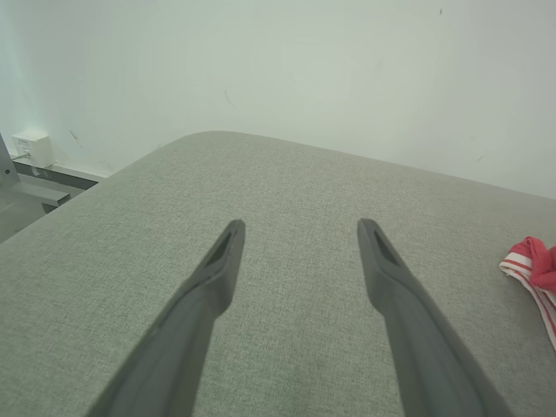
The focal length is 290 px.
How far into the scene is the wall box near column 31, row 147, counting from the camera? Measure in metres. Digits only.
0.831

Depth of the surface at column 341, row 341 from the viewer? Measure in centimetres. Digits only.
19.7

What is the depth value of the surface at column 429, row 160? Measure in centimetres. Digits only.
61.0

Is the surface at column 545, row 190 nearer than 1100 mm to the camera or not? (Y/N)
Y

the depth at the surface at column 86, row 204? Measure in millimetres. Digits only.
312

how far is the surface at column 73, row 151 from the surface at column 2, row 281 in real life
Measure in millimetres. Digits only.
776

